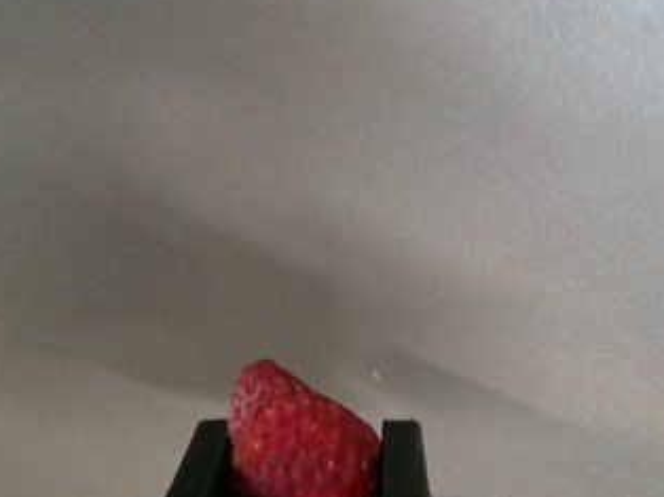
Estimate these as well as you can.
[request] If I'm looking through this camera, how far away is the spot at pixel <337, 208> (centimetres)? Leave out the unit.
[reply] 17.7
[request] Determine whether the spot at pixel <197, 259> or the spot at pixel <415, 3> is closer to the camera.
[reply] spot at pixel <415, 3>
[request] Find the distance between the spot at pixel <316, 275> and the camera. Answer in centimetres. Leave out the unit.
[reply] 18.3
[request] Next, the distance between the spot at pixel <337, 383> and the spot at pixel <502, 350>. Answer in centimetres. Leave out the unit.
[reply] 3.9
